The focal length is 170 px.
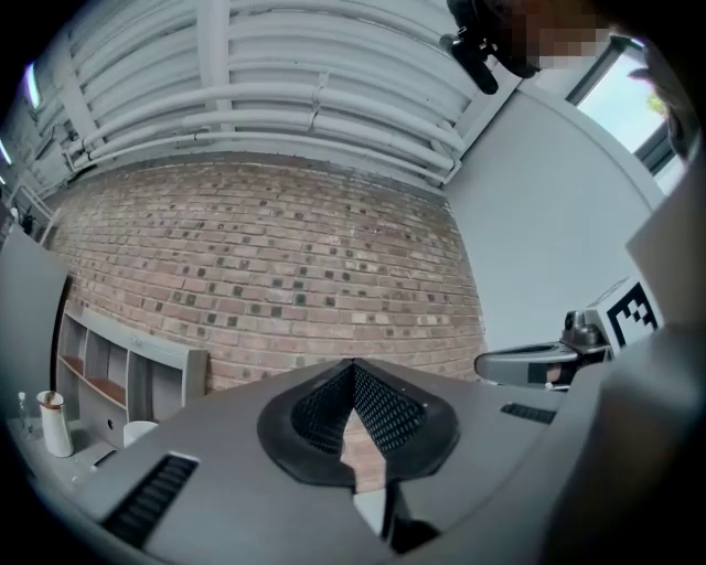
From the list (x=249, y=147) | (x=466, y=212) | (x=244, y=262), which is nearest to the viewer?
(x=244, y=262)

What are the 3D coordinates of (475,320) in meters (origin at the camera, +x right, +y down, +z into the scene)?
(0.740, 0.246, 0.844)

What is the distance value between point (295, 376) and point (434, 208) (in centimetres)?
139.2

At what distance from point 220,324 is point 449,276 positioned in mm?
1147

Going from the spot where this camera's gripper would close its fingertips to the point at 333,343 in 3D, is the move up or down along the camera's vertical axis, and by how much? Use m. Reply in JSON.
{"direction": "down", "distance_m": 0.186}

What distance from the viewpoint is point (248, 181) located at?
76.2 centimetres

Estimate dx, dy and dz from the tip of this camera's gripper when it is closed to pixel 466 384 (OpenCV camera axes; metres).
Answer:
(0.043, -0.006, -0.052)

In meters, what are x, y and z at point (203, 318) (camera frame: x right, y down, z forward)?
(-0.547, 0.144, 0.484)

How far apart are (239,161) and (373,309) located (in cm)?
119.3

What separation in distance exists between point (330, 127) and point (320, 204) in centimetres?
47.8

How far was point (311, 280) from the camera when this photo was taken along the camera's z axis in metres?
0.661

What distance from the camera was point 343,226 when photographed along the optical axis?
0.812m

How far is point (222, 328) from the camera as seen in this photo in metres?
0.496

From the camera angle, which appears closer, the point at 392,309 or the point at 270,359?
the point at 270,359

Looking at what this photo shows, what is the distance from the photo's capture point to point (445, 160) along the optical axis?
0.914m

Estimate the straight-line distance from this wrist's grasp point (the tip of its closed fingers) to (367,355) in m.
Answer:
0.558

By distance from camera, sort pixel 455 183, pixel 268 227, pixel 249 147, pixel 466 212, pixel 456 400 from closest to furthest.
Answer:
pixel 456 400, pixel 268 227, pixel 249 147, pixel 466 212, pixel 455 183

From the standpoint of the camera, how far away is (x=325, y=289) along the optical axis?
66.5 cm

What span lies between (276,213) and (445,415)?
876mm

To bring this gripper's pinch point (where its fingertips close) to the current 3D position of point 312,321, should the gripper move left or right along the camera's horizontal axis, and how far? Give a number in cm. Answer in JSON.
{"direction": "left", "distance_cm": 15.5}

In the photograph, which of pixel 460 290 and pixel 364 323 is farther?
pixel 460 290

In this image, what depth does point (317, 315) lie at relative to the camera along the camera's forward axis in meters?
0.617

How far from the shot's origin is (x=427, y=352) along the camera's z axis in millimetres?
683

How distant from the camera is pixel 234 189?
717 mm

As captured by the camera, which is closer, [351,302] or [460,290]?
[351,302]

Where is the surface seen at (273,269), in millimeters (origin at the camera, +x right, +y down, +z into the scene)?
(-318, -39, 631)

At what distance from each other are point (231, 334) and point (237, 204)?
2.022 ft
